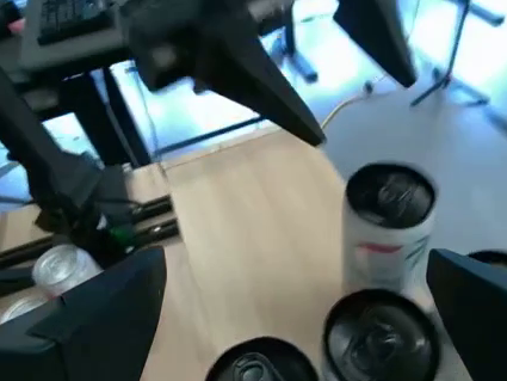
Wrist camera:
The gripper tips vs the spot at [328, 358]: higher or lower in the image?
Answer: higher
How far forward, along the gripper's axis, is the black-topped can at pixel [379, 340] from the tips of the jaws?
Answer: 4.7 cm
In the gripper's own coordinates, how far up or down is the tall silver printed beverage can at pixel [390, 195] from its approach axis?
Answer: 2.6 cm down
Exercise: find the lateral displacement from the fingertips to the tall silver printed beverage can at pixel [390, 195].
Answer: 6.2 cm to the right
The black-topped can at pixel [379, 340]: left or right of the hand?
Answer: right
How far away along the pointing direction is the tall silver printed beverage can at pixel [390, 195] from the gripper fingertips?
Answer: 12.2 cm
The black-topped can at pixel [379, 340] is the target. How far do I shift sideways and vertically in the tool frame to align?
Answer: 4.0 cm to the right / 7.0 cm down
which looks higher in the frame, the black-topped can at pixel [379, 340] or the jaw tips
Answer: the jaw tips
